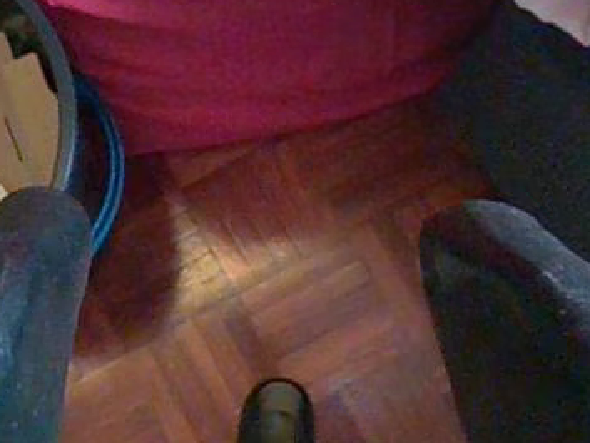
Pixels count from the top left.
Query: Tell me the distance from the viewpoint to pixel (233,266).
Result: 663 millimeters
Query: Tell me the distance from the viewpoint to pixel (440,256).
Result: 101 millimeters
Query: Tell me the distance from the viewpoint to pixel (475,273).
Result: 90 millimeters
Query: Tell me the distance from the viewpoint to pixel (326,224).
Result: 676 millimeters
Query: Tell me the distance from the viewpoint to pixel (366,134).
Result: 692 millimeters
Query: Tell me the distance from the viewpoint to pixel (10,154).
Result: 513 millimeters
